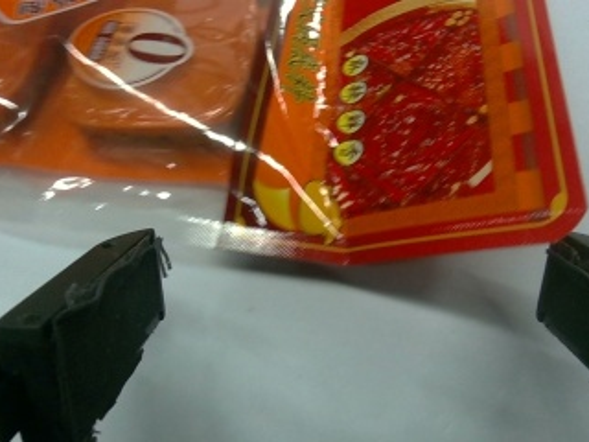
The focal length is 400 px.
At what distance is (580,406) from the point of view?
0.094 metres

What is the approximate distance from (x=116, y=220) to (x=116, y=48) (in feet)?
0.178

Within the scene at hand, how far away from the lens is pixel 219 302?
0.374 ft

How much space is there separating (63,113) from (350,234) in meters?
0.099

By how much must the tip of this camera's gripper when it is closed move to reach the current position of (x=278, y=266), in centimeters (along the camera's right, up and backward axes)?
(-1.9, -0.7, -0.4)

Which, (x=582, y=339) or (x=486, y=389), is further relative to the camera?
(x=486, y=389)

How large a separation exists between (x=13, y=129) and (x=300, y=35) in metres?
0.099

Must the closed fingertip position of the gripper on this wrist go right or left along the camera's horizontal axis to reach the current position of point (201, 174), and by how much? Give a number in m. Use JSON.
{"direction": "left", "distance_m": 0.042}

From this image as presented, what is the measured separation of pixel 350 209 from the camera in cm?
11.0

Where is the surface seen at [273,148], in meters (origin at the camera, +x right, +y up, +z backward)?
(-0.006, 0.021, -0.116)

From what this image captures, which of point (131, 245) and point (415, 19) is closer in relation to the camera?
point (131, 245)

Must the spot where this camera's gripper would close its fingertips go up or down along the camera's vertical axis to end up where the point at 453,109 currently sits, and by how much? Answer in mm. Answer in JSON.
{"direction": "up", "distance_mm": 36}

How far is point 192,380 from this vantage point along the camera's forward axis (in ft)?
0.348

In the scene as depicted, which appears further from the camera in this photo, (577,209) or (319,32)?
(319,32)

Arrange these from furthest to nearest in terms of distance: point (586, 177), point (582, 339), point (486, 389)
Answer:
point (586, 177)
point (486, 389)
point (582, 339)

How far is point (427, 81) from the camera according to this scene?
11.4 cm

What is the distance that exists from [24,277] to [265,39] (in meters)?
0.106

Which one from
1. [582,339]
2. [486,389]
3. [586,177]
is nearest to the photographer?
[582,339]

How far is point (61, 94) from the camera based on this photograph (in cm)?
13.0

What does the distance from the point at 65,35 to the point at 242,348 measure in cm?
11.5

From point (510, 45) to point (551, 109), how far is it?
0.083 ft

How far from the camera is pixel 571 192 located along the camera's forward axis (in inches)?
3.17

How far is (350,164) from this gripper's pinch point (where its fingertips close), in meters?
0.023

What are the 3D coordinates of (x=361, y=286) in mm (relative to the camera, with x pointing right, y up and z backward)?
(19, -18, -111)

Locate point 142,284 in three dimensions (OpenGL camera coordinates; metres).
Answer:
(-0.030, -0.013, -0.081)

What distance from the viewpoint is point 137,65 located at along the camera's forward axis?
12.6 centimetres

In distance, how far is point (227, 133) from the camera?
11.9 centimetres
